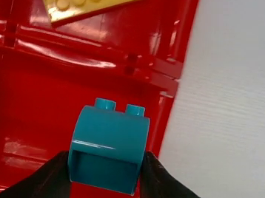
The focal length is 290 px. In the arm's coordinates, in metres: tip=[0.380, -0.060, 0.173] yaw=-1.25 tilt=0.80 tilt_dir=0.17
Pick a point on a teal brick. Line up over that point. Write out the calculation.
Teal brick: at (110, 139)
Going straight down, the gripper lands at: (102, 157)
Offset right in the picture ~ 0.002 m
Offset up in the picture ~ 0.012 m
Picture right, in the arm's axes = (cos(yaw), sin(yaw)) = (cos(-1.25), sin(-1.25)) = (0.315, -0.949)
Picture up, in the arm's axes = (-sin(yaw), cos(yaw)) = (0.949, 0.315)
Move = offset right * picture right + offset up * picture up = 0.002 * (0.315, -0.949) + 0.012 * (0.949, 0.315) = (0.012, 0.002) m
Target = tip + move = (0.380, -0.060) + (0.012, 0.002) = (0.392, -0.058) m
Length of the move = sqrt(0.012**2 + 0.002**2) = 0.012 m
Lined up to begin with (within 0.02 m)? 0.012 < 0.02, so yes
